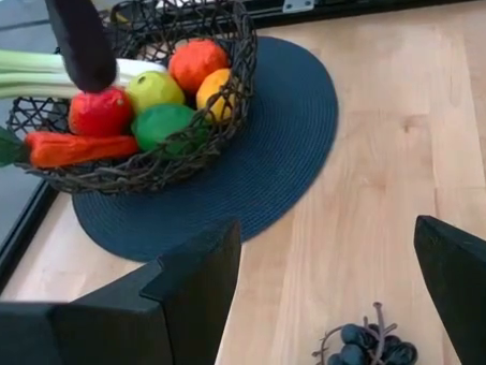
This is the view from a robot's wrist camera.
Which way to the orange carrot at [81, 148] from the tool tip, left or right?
Left.

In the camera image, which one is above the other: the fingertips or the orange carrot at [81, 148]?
The orange carrot at [81, 148].

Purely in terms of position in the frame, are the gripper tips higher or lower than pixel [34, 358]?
Higher.

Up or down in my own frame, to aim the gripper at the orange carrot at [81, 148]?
Down.

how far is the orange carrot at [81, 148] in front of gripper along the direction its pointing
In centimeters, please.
28 centimeters.

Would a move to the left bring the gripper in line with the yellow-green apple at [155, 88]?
Yes.

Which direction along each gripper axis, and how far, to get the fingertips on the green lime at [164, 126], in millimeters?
Left: 155 millimeters, down: 25 millimeters and forward: 281 millimeters.

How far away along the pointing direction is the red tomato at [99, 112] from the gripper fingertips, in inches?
12 inches.

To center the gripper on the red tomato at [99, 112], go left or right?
Left.

